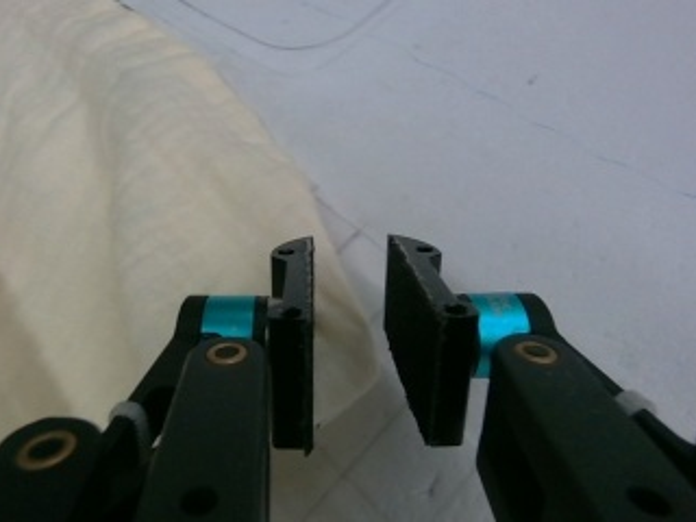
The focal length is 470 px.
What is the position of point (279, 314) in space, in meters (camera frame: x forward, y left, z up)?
(0.073, 0.011, -0.008)

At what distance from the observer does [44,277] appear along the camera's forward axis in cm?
13.5

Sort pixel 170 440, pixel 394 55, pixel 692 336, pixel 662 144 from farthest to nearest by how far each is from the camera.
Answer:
pixel 394 55
pixel 662 144
pixel 692 336
pixel 170 440

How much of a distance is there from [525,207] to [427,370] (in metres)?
0.070

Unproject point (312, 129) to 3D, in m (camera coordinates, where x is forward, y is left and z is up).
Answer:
(0.148, 0.012, 0.041)

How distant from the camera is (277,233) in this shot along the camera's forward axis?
113 millimetres

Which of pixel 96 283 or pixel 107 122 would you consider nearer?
pixel 96 283

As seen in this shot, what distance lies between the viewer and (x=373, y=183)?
13.8 centimetres

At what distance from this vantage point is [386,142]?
14.4 centimetres

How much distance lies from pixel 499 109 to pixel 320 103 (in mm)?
54

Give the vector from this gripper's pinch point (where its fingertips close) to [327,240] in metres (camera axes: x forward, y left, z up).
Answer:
(0.008, 0.003, 0.012)

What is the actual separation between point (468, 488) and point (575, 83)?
117 millimetres

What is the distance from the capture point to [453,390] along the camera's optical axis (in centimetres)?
7.6

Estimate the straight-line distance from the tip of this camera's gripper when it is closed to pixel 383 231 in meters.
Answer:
0.027

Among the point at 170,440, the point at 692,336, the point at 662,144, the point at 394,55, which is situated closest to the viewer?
the point at 170,440

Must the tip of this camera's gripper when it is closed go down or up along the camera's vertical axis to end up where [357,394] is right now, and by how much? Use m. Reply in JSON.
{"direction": "down", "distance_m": 0.022}

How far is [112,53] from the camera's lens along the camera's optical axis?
16.5 cm

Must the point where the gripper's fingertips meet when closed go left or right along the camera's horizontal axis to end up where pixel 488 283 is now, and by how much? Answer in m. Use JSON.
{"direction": "right", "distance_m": 0.037}

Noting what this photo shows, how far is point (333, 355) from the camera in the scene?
9.7 centimetres

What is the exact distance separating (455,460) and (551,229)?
0.063 metres

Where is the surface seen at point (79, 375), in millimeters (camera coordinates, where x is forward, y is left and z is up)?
(108, 65, -28)

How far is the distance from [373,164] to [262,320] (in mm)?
76

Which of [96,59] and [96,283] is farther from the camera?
[96,59]

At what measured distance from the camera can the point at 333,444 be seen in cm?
11.1

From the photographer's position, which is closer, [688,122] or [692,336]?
[692,336]

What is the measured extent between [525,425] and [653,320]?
74 millimetres

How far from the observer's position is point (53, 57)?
0.565 feet
